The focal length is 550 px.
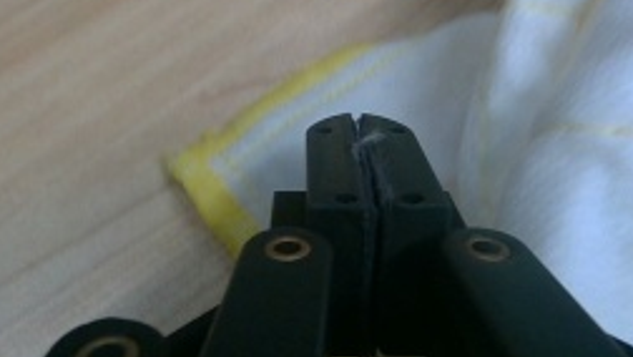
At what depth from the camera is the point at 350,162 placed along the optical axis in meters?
0.089

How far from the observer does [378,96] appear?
4.77 inches

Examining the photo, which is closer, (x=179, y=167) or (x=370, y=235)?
(x=370, y=235)

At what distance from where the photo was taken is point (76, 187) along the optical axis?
0.387 feet

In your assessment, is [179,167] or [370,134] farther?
[179,167]

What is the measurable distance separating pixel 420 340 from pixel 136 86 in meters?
0.088

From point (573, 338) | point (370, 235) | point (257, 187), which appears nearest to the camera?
point (573, 338)

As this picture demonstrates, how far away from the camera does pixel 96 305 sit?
0.354ft

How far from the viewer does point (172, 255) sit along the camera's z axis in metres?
0.114

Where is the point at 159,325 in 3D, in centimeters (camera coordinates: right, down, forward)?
(-3.1, 2.9, 10.7)

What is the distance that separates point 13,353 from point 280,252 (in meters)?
0.063

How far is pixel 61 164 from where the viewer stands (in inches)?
4.71

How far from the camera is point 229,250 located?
0.372 feet

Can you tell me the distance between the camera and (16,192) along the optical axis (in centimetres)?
11.6

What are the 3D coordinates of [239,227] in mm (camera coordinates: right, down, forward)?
(-16, 10, 115)

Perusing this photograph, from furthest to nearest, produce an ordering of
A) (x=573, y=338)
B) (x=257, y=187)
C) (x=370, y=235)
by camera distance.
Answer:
1. (x=257, y=187)
2. (x=370, y=235)
3. (x=573, y=338)

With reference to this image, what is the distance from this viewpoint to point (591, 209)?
8.5 centimetres

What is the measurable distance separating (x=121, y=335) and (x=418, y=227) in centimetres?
4.1

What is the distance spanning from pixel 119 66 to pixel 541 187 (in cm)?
10.1

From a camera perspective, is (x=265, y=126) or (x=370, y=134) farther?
(x=265, y=126)

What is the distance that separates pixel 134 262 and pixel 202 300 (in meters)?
0.016

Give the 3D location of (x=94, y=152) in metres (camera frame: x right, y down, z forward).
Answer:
(-0.050, -0.006, 0.122)

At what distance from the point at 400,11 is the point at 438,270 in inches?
3.71
